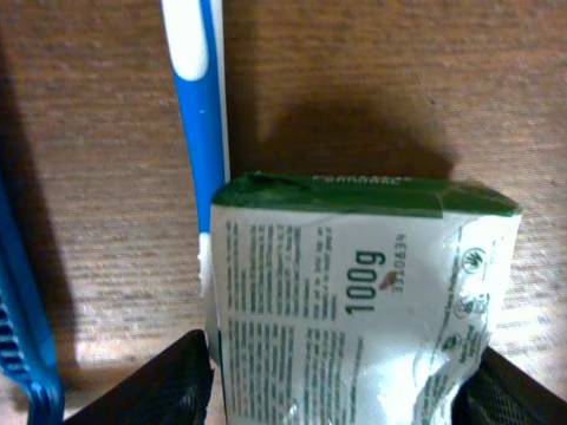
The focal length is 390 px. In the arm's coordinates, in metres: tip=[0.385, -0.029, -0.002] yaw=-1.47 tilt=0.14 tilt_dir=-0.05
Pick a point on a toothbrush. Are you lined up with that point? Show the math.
Toothbrush: pixel (191, 82)
Where the gripper would land: (326, 328)
Offset right in the image: about -0.022 m
Offset up in the image: about 0.063 m
Image right, in the arm's axes = (cos(yaw), sin(yaw)) = (cos(-1.47), sin(-1.47)) = (0.101, -0.995)
Image up, in the arm's axes = (-sin(yaw), cos(yaw)) = (0.995, 0.101)
Move = offset right * image right + offset up * image up = -0.022 * (0.101, -0.995) + 0.063 * (0.995, 0.101) = (0.060, 0.028) m
Goal = tip + move = (0.385, -0.029) + (0.060, 0.028) = (0.445, -0.001) m
Distance to move = sqrt(0.060^2 + 0.028^2) = 0.066 m
Lined up (within 0.02 m)? 0.066 >= 0.02, so no
